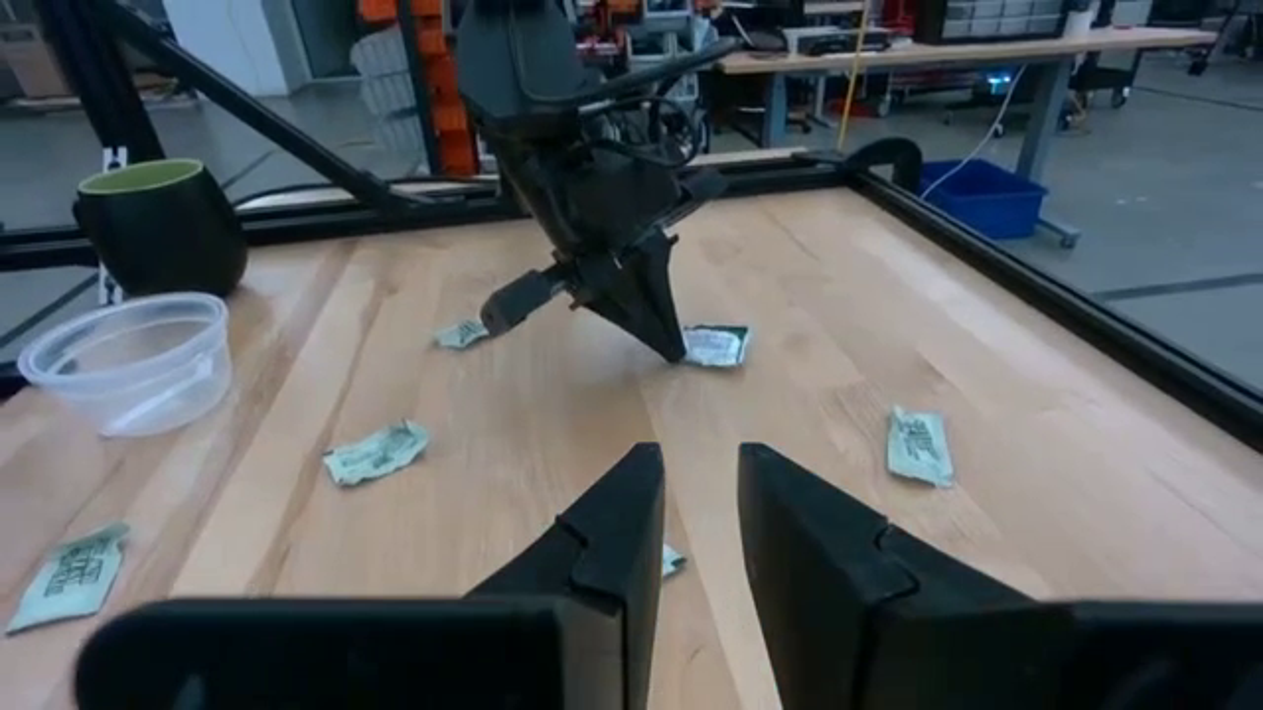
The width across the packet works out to 3.2 centimeters.
